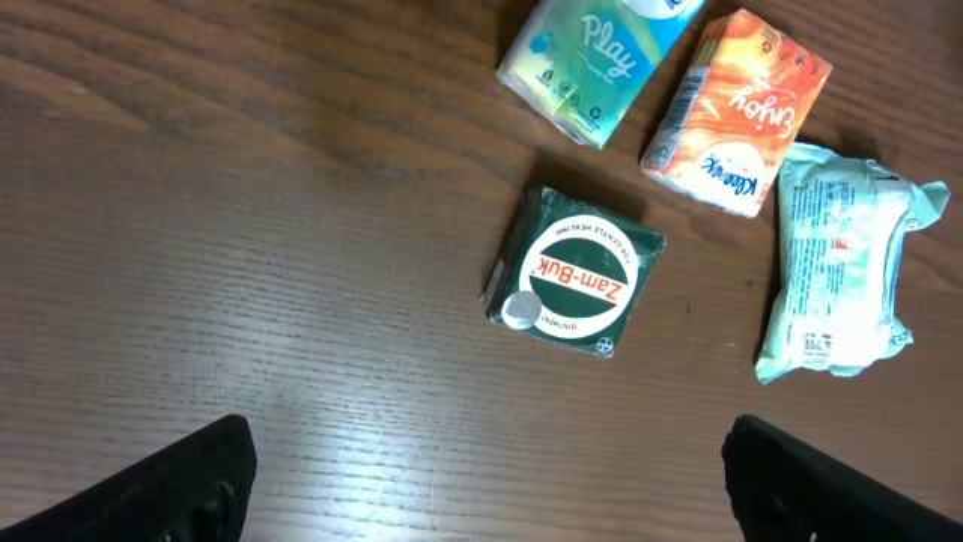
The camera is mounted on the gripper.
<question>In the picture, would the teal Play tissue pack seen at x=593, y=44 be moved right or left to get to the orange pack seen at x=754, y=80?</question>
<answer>right</answer>
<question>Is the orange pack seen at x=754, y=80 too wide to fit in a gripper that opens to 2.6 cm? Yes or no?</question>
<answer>yes</answer>
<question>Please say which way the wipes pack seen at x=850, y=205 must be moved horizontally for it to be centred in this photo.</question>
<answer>left</answer>
